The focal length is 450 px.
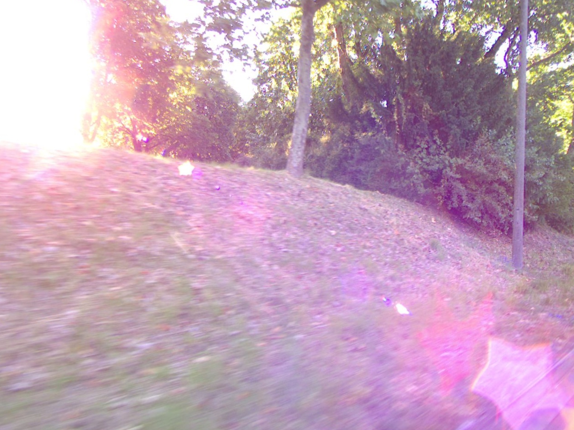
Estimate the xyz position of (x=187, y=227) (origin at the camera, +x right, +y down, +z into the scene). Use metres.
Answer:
(-1.53, 0.18, 6.88)

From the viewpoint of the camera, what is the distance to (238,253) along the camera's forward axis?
6.66 metres

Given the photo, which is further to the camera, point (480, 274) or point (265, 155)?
point (265, 155)

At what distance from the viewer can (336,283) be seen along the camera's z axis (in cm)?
672

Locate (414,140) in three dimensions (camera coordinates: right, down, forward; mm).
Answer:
(4279, -2434, 15565)

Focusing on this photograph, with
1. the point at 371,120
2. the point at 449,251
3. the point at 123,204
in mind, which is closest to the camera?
the point at 123,204

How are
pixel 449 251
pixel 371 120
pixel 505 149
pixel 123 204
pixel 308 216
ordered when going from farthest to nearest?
pixel 371 120 → pixel 505 149 → pixel 449 251 → pixel 308 216 → pixel 123 204

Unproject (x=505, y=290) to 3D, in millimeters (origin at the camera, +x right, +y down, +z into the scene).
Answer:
(3846, 1275, 8225)

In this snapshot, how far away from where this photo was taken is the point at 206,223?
7258mm

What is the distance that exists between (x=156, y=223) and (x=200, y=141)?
2981 cm

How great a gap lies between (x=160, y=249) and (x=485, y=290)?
18.0ft

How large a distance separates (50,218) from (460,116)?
1570 cm

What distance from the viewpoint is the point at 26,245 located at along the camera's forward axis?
501cm

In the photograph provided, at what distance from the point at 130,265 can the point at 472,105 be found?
1393 centimetres

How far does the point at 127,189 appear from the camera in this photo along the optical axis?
7.33 metres

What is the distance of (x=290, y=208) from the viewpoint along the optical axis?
9.14m

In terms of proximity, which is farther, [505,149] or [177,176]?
[505,149]

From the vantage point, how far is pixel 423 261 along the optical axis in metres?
9.43

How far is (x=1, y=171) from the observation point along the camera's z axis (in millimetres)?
6331

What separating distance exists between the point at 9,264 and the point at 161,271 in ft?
5.22

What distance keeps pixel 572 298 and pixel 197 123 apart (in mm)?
32052

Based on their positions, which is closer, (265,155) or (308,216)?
(308,216)

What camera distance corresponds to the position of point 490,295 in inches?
300
